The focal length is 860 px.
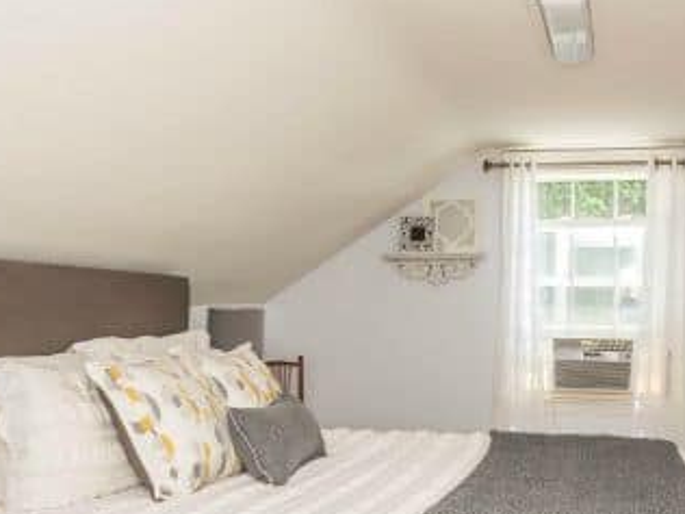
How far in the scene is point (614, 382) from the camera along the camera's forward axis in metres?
4.69

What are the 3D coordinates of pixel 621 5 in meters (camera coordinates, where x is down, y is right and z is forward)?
(-0.77, 0.86, 2.66)

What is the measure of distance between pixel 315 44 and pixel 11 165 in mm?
981

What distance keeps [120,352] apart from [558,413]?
2.83 metres

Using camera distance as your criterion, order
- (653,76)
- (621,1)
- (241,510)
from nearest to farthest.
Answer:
(241,510)
(621,1)
(653,76)

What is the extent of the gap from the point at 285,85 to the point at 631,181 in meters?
2.69

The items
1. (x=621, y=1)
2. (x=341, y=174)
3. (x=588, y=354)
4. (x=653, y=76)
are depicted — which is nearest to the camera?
(x=621, y=1)

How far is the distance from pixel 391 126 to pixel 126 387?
190 centimetres

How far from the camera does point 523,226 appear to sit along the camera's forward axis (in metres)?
4.93

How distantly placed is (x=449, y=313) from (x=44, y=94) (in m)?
3.29

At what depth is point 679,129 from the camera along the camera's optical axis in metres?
4.32

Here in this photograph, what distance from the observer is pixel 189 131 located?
2.83 metres

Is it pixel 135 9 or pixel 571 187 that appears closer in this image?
pixel 135 9

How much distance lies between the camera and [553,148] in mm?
4905

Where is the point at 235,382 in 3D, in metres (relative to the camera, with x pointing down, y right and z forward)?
(0.42, -0.35, 2.87)

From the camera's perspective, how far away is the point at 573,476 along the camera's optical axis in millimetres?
2611

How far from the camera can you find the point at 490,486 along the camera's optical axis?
244cm

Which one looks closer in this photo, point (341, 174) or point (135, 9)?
point (135, 9)

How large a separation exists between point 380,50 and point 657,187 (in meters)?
2.35

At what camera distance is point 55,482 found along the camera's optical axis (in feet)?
7.12

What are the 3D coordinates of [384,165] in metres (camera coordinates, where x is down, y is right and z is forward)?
(-0.43, 0.22, 4.26)

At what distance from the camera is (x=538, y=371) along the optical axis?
4840 millimetres
